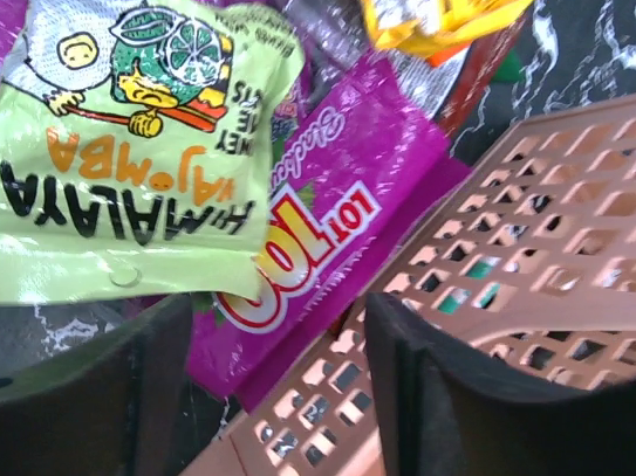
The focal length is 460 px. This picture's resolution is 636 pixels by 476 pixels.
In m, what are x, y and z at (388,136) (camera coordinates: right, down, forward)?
(0.023, -0.034, 0.156)

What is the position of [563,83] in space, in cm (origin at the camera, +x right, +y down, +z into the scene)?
(15.9, -10.0, 30.3)

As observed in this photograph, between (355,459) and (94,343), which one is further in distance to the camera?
(355,459)

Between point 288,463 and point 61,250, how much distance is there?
0.121 m

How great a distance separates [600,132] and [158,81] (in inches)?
7.79

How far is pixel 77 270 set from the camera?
13.3cm

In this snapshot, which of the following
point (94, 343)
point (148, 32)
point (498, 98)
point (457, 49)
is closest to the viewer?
point (94, 343)

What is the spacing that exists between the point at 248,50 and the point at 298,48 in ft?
0.058

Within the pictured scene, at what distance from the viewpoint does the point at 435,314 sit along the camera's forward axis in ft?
0.647

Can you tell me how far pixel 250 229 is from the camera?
0.160 m

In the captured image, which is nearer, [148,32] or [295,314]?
[148,32]

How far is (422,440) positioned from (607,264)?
0.100 meters

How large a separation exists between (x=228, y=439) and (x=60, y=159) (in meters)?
0.159

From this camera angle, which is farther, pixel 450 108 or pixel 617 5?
pixel 617 5

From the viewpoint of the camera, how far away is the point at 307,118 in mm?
154

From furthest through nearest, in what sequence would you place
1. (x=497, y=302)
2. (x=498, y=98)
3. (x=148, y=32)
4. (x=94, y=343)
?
(x=498, y=98)
(x=497, y=302)
(x=148, y=32)
(x=94, y=343)

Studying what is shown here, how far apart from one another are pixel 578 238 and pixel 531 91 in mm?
152

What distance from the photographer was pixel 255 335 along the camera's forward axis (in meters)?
0.170

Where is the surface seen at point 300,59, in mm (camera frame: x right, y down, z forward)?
(-6, -57, 148)

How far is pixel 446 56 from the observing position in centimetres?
15.8

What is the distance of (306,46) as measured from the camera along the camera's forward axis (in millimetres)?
149

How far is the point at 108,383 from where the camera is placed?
0.088 m

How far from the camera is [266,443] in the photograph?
7.98 inches
